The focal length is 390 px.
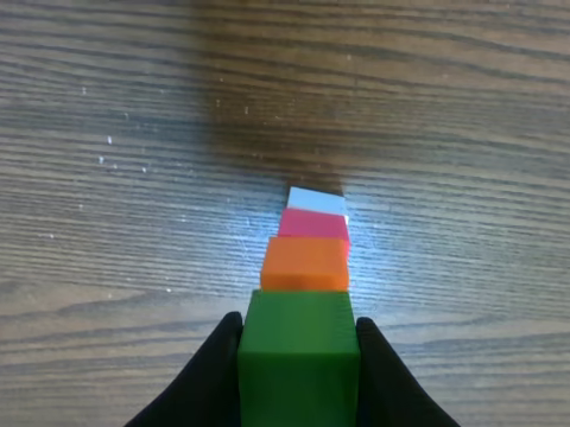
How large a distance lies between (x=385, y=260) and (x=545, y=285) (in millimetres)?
83

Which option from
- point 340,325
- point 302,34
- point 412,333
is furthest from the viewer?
point 412,333

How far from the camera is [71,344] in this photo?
221 millimetres

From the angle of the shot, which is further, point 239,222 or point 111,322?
point 111,322

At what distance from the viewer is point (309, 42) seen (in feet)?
0.529

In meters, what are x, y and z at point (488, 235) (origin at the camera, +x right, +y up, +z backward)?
(0.098, -0.011, -0.184)

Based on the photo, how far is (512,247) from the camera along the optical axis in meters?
0.185

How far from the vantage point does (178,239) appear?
7.68 inches

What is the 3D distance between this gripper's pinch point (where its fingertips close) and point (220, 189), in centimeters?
10.2

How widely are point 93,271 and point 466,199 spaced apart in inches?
7.46

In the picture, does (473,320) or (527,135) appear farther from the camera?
(473,320)

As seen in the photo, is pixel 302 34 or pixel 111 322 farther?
pixel 111 322

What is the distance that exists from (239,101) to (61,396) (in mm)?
206

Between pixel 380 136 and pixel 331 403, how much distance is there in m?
0.131

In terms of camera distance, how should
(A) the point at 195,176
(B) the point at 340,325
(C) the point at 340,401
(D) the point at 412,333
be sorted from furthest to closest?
(D) the point at 412,333, (A) the point at 195,176, (B) the point at 340,325, (C) the point at 340,401

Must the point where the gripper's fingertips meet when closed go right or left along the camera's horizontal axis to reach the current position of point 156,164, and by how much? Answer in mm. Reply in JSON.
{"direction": "left", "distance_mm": 63}

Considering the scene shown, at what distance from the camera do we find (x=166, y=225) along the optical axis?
19.3cm

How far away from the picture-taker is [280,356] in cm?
7.6

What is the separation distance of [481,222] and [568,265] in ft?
0.168

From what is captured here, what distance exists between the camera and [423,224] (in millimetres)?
184

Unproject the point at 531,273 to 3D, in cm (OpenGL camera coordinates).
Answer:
(12.3, -3.0, -18.9)

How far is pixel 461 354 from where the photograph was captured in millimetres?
207

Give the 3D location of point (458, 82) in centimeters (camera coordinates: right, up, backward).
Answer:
(7.4, 5.6, -16.2)

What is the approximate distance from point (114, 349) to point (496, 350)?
211 millimetres

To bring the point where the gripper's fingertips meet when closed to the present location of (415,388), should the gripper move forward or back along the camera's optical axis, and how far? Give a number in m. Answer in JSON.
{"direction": "back", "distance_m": 0.035}

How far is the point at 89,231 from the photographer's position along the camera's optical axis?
19.7 cm

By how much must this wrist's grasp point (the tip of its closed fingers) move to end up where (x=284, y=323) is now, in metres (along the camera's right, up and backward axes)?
(-0.004, 0.008, 0.014)
